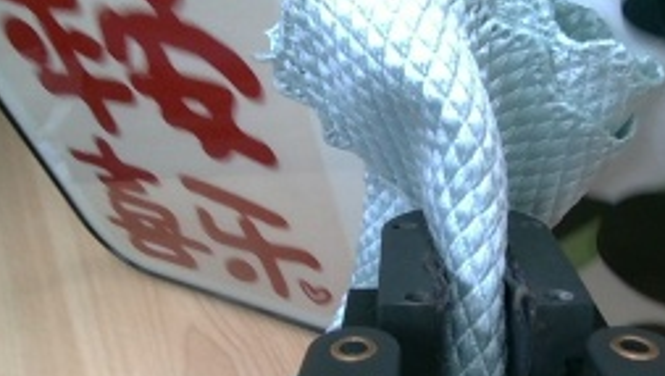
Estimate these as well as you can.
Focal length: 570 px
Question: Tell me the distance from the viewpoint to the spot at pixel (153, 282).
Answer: Measured from the camera, the spot at pixel (153, 282) is 10.0 in away.

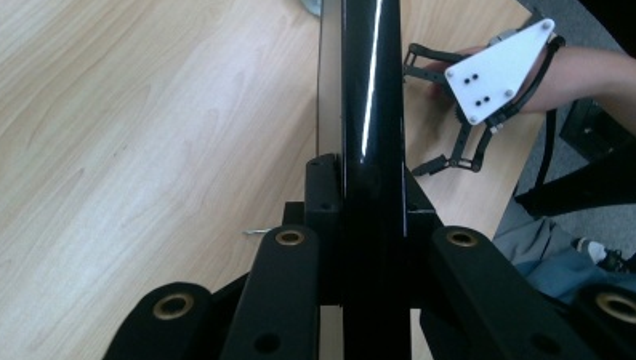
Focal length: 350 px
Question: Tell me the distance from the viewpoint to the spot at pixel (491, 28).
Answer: Measured from the camera, the spot at pixel (491, 28) is 18.3 in away.

